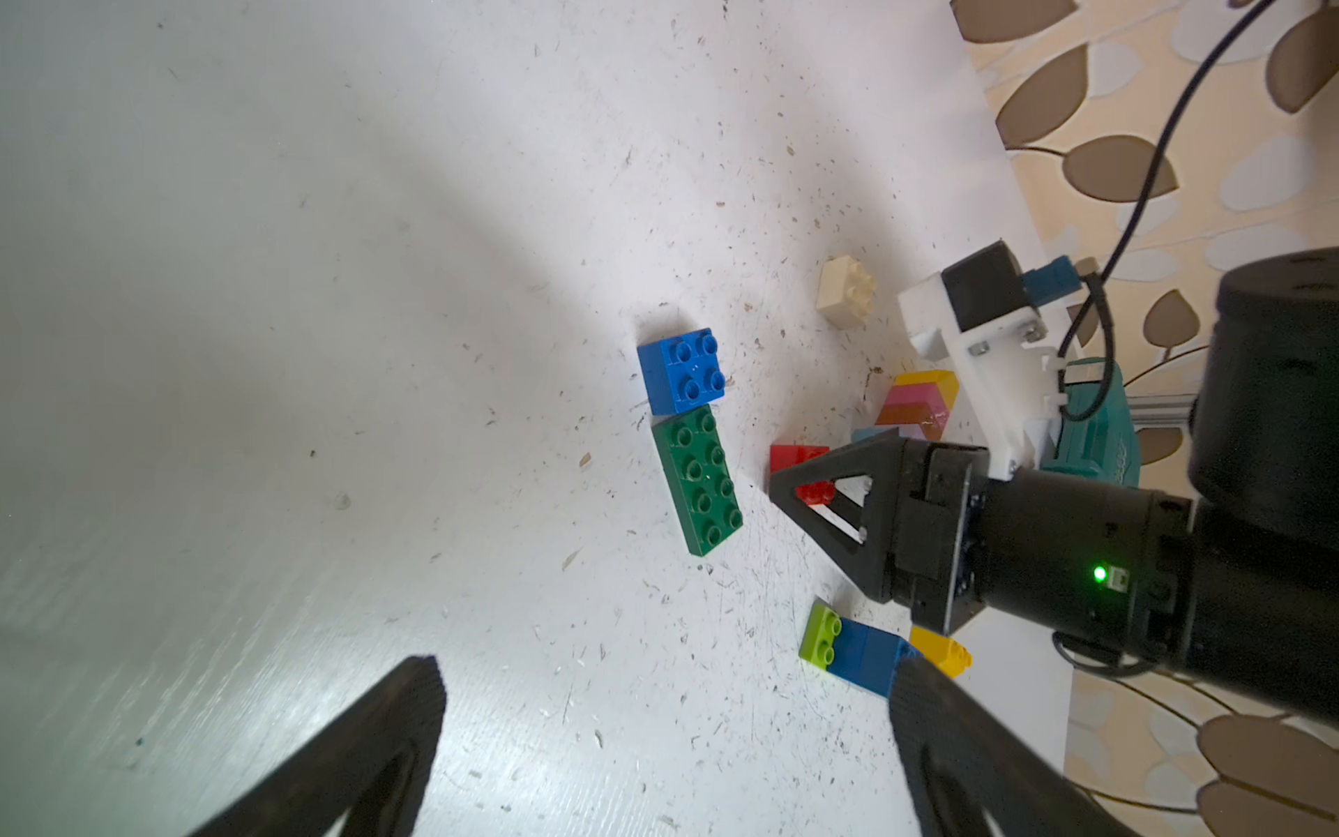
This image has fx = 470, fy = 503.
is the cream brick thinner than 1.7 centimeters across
No.
